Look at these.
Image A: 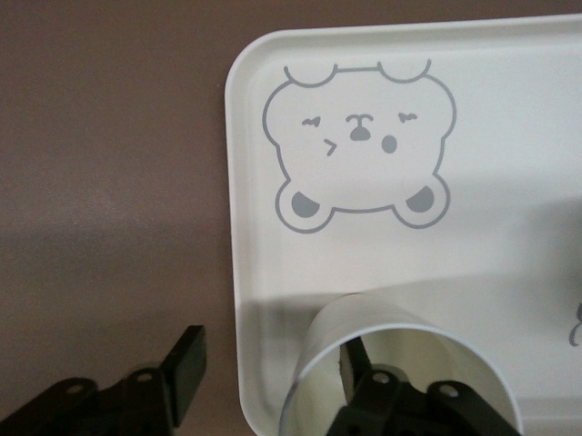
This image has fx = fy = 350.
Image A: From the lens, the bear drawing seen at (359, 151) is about 19.0cm away.
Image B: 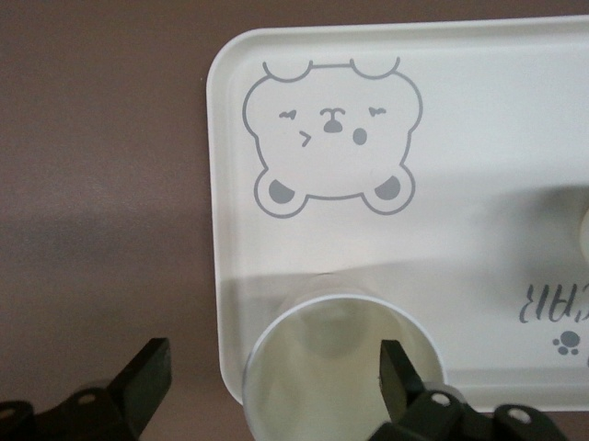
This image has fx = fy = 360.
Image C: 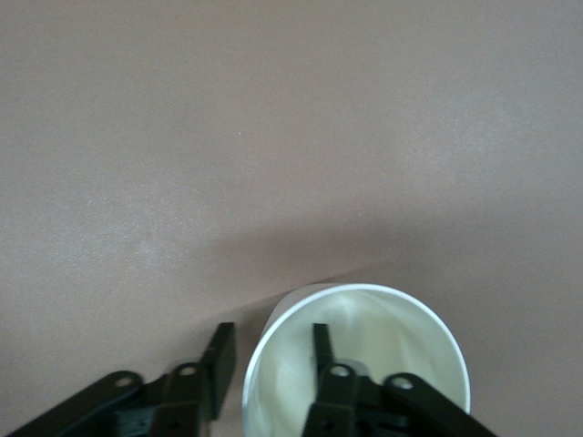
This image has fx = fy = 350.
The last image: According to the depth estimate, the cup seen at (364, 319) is 18.5cm from the camera.
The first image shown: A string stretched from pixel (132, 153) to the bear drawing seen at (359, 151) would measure 12.6cm.
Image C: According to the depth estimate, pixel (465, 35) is 21.7cm from the camera.
